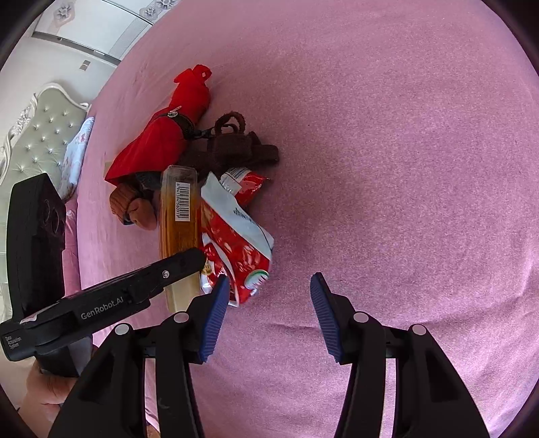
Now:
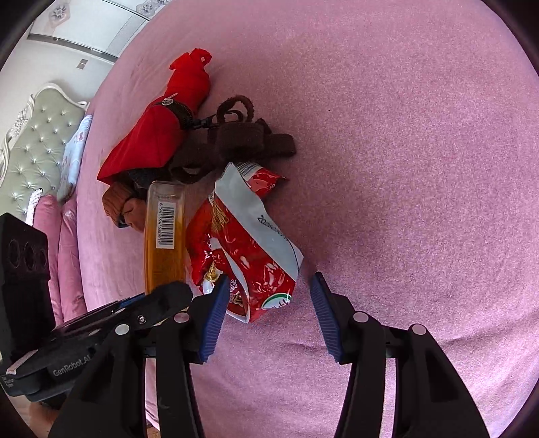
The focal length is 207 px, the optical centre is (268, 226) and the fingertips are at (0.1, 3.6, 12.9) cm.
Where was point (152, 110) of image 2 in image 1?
[159, 121]
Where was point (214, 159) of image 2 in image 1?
[212, 164]
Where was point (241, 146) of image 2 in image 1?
[234, 153]
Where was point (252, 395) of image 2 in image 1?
[241, 378]
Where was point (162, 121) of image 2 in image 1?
[168, 132]
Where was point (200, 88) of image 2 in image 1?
[201, 101]
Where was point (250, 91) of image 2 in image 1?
[244, 106]
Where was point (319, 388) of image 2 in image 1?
[300, 367]
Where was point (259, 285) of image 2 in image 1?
[241, 265]
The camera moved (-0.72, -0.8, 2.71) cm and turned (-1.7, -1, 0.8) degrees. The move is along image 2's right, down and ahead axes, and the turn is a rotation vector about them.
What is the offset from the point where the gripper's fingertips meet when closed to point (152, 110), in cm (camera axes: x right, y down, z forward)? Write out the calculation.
In image 1: (159, 121)
Lens distortion: too large to triangulate
Depth by eye ~ 13.0 cm
Right of the camera ~ -9.5 cm
Down from the camera ~ -9.5 cm
From the fingertips = (right, down, depth) - fingertips = (-9.5, -9.5, 13.0) - (0.1, 3.6, 12.9) = (-9.6, -13.1, 0.1) cm
Between the fingers? no
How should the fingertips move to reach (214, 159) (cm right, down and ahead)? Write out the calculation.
In image 1: (212, 164)
Lens distortion: small
Without the rotation = (212, 164) rotated by (1.7, 1, -0.8) degrees = (214, 158)
Disparity in y = 158 - 159 = -1 px, too small to triangulate
Depth by eye ~ 14.5 cm
Right of the camera ~ -4.0 cm
Down from the camera ~ -5.0 cm
From the fingertips = (right, down, depth) - fingertips = (-4.0, -5.0, 14.5) - (0.1, 3.6, 12.9) = (-4.1, -8.6, 1.6) cm
Between the fingers? no
